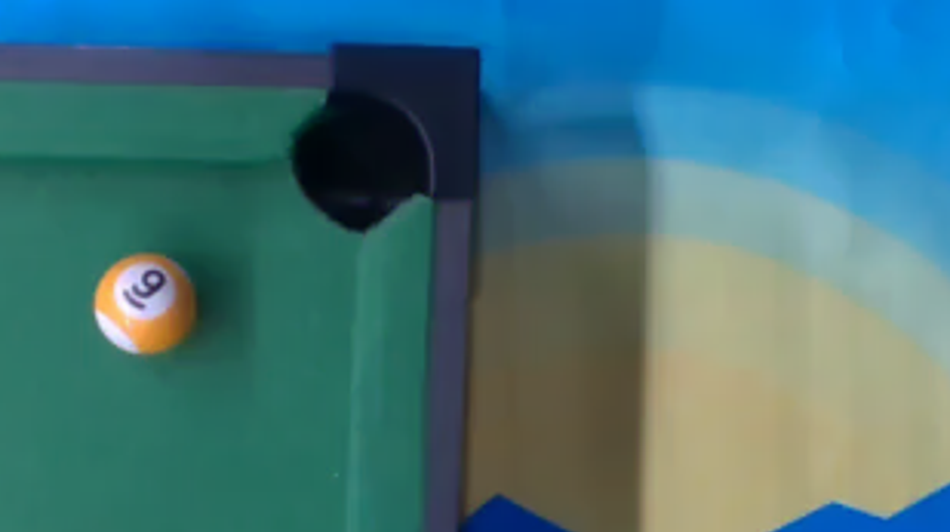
If you cut the picture in two and binned the half with the pool ball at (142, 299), which half, right or left, did you bin?
Left
Should the operator aim the camera further left or right to frame the pool ball in the middle?
Left
